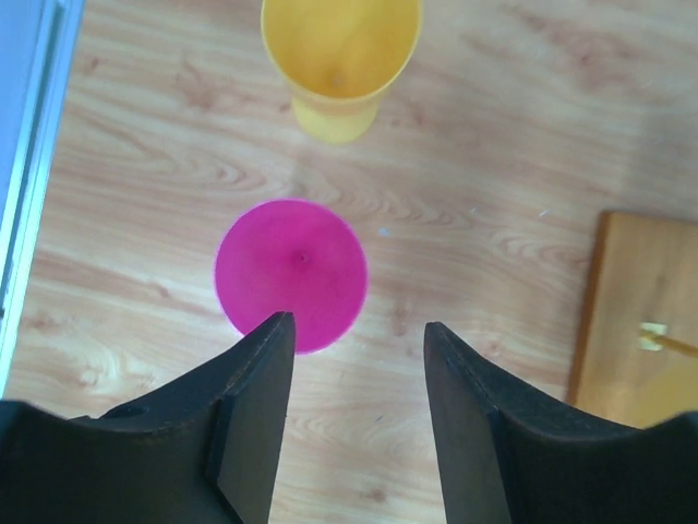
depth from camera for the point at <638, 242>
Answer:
409 mm
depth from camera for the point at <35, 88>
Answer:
401 mm
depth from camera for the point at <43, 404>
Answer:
415 mm
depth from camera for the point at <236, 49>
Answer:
397 mm
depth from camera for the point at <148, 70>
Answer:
395 mm
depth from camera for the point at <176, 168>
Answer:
403 mm
